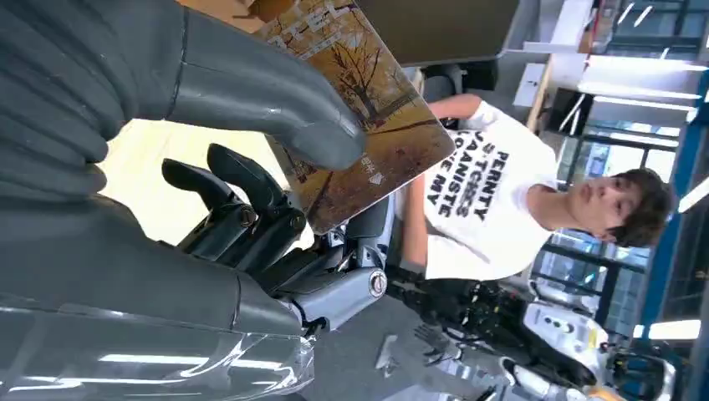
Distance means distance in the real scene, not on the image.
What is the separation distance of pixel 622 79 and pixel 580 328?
604.8 cm

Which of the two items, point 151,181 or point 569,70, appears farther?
point 569,70

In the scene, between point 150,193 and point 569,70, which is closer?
point 150,193

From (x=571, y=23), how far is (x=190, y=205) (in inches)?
232.69

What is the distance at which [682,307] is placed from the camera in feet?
14.385

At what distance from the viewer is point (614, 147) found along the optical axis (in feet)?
20.151

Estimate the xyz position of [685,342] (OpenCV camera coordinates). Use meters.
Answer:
(3.342, 1.410, 3.635)

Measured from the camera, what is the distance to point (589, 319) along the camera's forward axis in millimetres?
1817

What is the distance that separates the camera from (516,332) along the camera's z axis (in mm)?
1882

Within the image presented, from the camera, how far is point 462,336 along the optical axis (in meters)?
1.966

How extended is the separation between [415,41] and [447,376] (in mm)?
3170

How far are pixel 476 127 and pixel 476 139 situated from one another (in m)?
0.068

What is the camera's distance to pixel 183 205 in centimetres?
37.8

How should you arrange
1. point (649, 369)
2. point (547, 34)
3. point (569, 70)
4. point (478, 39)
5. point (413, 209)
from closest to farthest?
point (478, 39), point (413, 209), point (649, 369), point (569, 70), point (547, 34)

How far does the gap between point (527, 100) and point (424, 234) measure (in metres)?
2.150

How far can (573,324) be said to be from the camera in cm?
177.9

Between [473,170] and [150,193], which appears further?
[473,170]

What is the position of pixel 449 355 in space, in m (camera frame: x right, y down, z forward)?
(0.489, 0.792, 1.871)

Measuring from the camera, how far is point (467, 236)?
1.119m

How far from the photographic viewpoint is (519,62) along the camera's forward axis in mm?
2990

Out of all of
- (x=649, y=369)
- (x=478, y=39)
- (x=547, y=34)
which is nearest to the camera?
(x=478, y=39)

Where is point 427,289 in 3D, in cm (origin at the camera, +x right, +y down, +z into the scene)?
(44.9, 53.5, 223.9)

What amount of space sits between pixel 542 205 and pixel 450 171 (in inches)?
11.26
